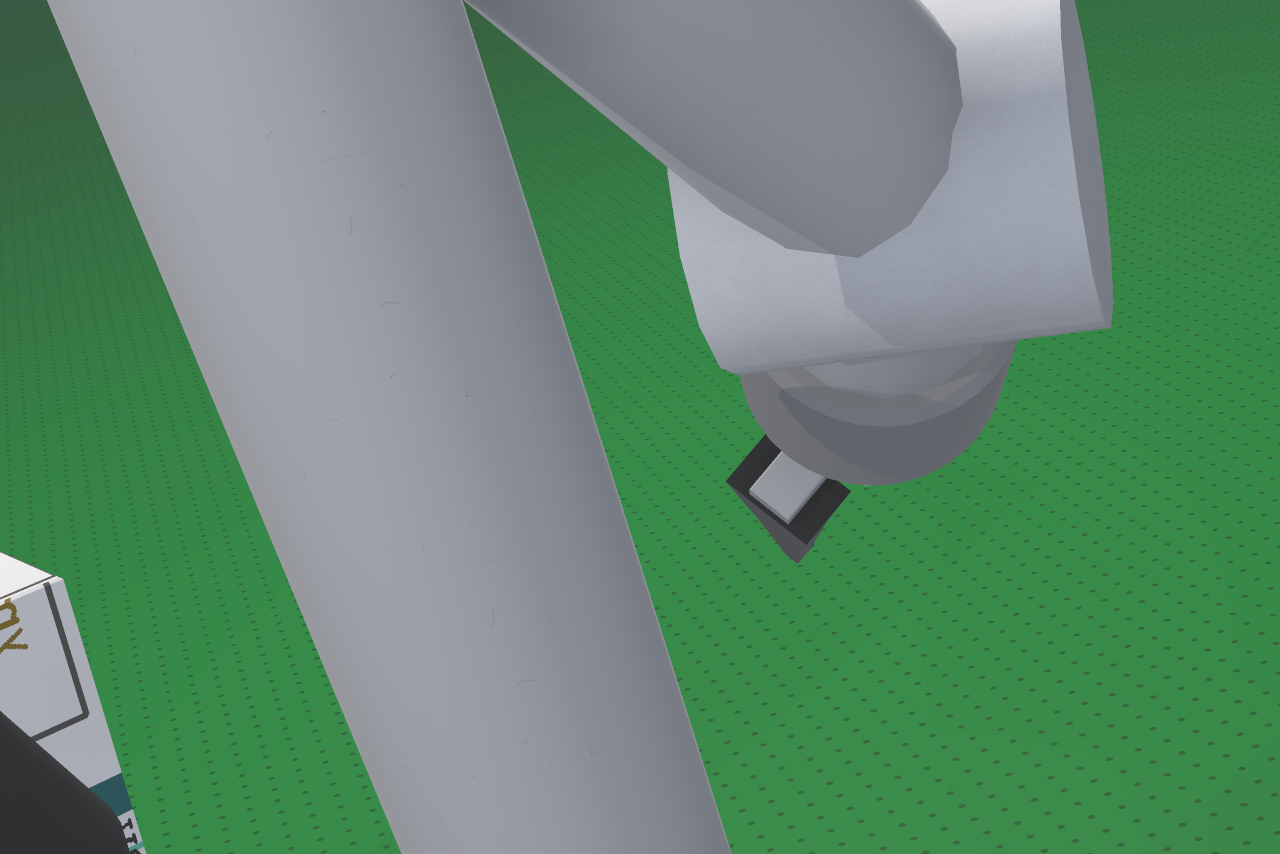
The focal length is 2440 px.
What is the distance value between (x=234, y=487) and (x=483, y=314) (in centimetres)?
104.8

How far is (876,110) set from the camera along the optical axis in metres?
0.475

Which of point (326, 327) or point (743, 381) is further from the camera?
point (743, 381)

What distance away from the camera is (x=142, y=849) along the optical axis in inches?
27.97

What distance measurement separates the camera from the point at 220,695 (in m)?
1.118

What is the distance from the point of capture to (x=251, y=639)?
117.7 cm

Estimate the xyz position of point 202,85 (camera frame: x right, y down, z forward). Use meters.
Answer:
(-0.063, -0.049, 0.351)

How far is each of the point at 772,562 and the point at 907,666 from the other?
14.8 centimetres

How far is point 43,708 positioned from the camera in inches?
26.99

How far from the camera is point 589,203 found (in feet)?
6.260

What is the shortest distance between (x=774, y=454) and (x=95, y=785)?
0.217m

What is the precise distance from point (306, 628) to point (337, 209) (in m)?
0.832

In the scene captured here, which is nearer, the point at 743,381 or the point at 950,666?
the point at 743,381

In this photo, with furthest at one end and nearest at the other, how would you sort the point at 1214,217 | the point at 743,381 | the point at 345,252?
the point at 1214,217
the point at 743,381
the point at 345,252

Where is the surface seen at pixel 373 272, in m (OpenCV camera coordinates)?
(-0.040, -0.023, 0.369)

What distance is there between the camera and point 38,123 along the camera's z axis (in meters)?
2.895

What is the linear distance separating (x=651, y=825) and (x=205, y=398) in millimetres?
1199

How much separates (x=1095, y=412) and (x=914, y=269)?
74.7 centimetres

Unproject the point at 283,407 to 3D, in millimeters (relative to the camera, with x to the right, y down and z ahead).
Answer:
(-56, -3, 383)

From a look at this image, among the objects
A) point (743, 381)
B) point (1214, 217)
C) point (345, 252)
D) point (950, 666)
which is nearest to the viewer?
point (345, 252)

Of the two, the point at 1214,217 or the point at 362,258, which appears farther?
the point at 1214,217

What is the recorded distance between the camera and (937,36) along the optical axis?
49.5 cm

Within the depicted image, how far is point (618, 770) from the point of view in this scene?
16.94 inches
